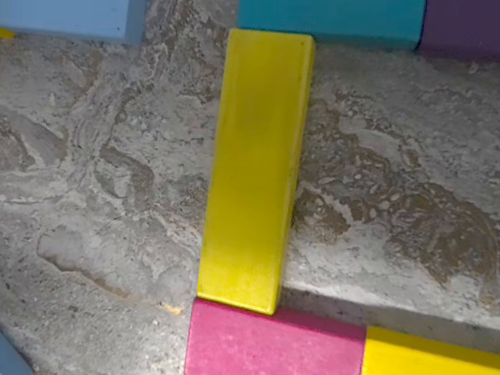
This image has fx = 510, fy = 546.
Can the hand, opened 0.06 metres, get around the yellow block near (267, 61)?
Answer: yes
